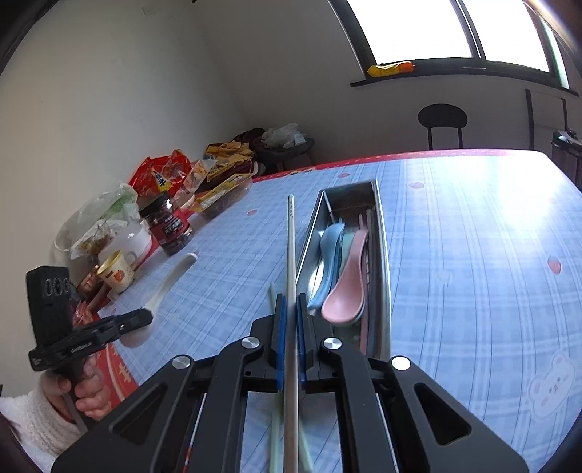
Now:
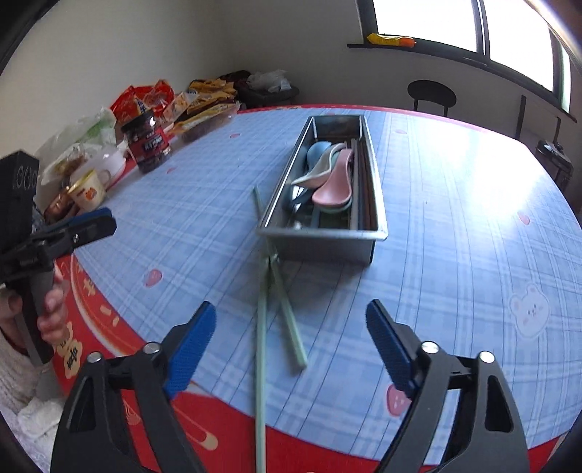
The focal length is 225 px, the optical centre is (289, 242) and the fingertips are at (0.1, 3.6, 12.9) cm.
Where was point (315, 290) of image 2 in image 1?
[325, 404]
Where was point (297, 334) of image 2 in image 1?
[305, 446]
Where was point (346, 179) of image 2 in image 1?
[359, 275]
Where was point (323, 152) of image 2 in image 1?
[336, 242]
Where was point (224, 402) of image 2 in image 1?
out of view
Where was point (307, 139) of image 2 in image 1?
[321, 216]
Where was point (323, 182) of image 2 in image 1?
[336, 282]
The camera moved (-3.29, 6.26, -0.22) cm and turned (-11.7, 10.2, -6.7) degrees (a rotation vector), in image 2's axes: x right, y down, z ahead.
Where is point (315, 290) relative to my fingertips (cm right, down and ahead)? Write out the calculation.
Match in image 1: (325, 404)
Lens distortion: too large to triangulate
Depth ≈ 17.3 cm
Right of the camera = (x − centre x) × depth / focal length = (315 − 289) × 17.3 / 225 = 2.0 cm
Down from the camera = (y − centre y) × depth / focal length = (290 − 242) × 17.3 / 225 = 3.7 cm
From the fingertips = (right, down, depth) − fingertips = (2.0, 3.7, 17.3) − (0.1, 3.6, 12.9) = (1.9, 0.1, 4.4) cm
Between the fingers? no
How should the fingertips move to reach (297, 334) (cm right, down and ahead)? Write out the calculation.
Match in image 1: (305, 446)
Lens distortion: large, but it has little effect on this depth
Without the rotation = (305, 446) rotated by (11.7, -10.2, 6.7) degrees = (247, 374)
Parallax in x = 247 − 297 = -50 px
Pixels from centre = 247 − 289 = -42 px
Depth = (focal length × move right − pixels from centre × move ahead) / parallax = (225 × (-3.29) − (-42) × (-0.22)) / (-50) = (-740.25 − 9.24) / (-50) = -749.49 / (-50) = 15.0 cm
Right of the camera ≈ 0.5 cm
Down from the camera ≈ 6.6 cm
From the fingertips = (right, down, depth) − fingertips = (0.5, 6.6, 15.0) − (0.1, 3.6, 12.9) = (0.4, 3.0, 2.1) cm
Between the fingers? no
